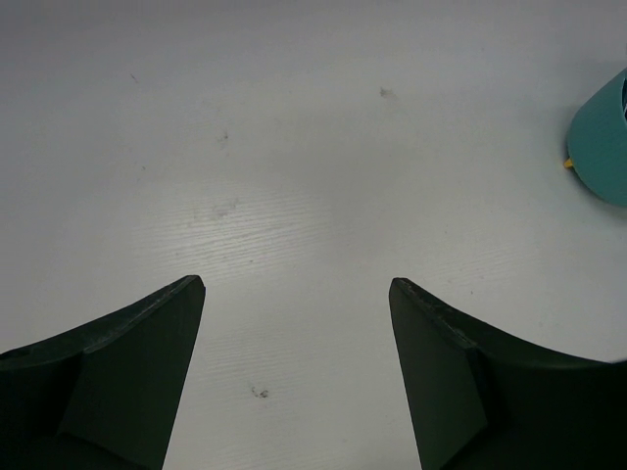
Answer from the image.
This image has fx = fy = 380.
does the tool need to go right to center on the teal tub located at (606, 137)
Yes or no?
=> yes
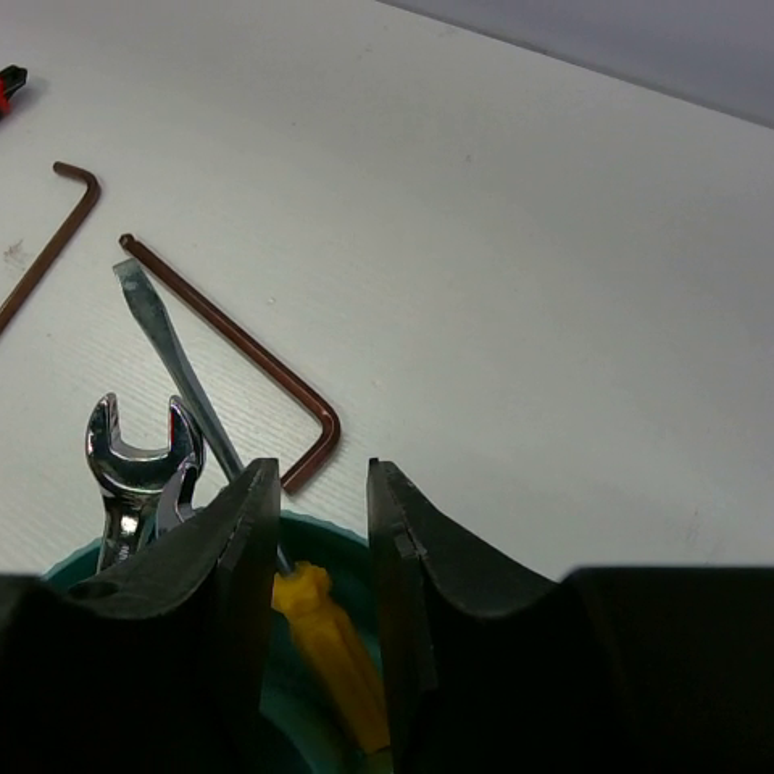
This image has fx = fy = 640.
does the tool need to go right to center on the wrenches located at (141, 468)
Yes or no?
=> no
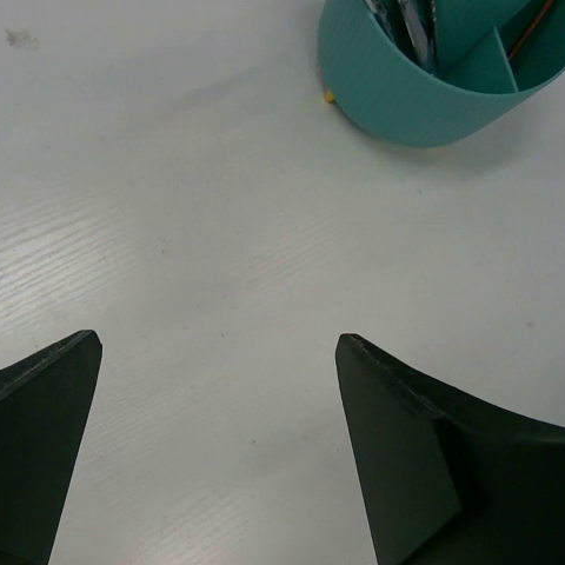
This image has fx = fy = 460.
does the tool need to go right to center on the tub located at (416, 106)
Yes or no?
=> yes
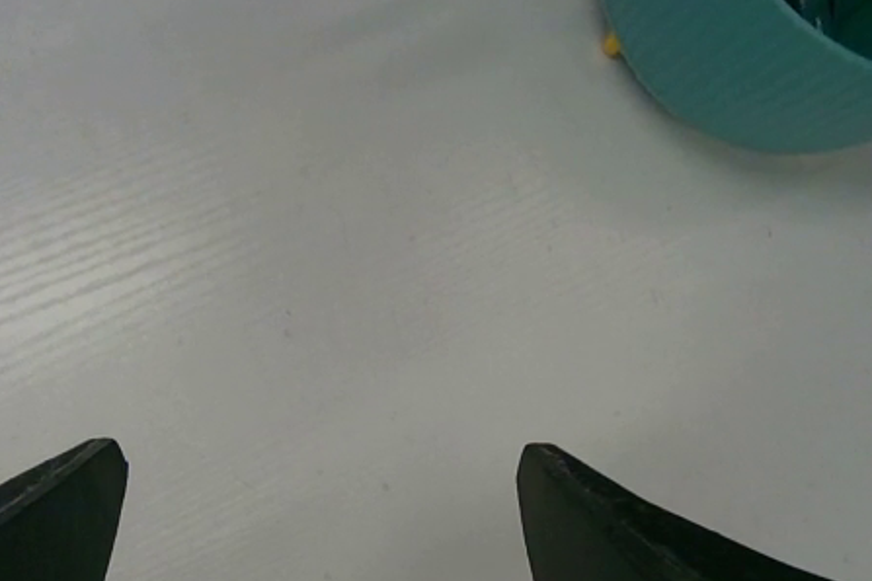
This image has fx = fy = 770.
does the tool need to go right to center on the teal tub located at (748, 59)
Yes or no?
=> yes
